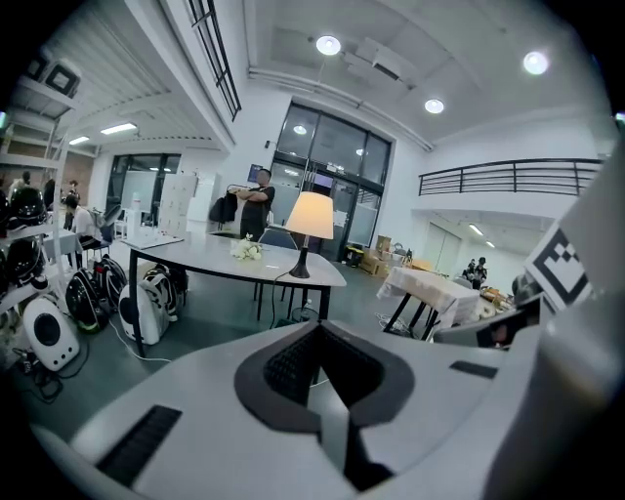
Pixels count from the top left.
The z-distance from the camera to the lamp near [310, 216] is 2 ft.
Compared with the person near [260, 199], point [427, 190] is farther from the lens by 7 ft.
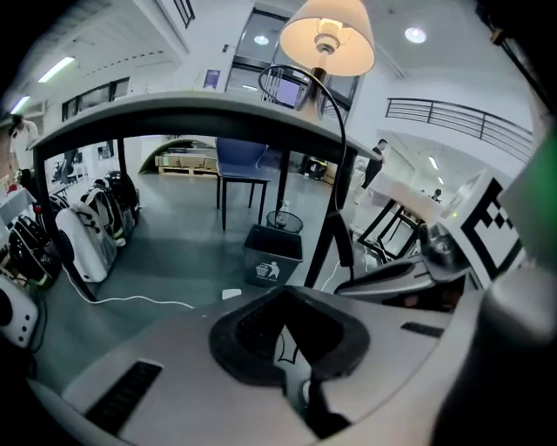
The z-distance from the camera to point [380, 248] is 4 ft.
